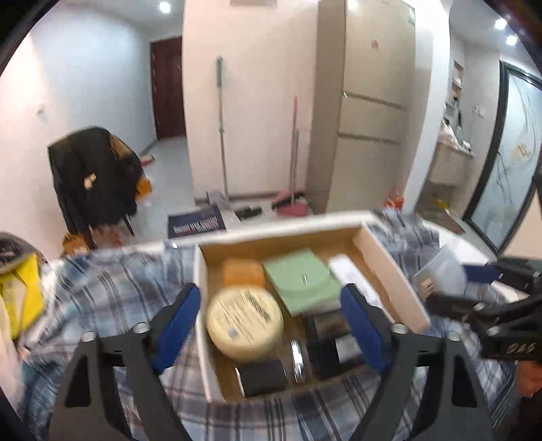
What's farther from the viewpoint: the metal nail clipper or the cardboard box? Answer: the cardboard box
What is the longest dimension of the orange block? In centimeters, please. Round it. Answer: 4cm
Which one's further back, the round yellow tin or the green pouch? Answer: the green pouch
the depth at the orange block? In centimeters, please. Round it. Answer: 20cm
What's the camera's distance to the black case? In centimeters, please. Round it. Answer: 16cm
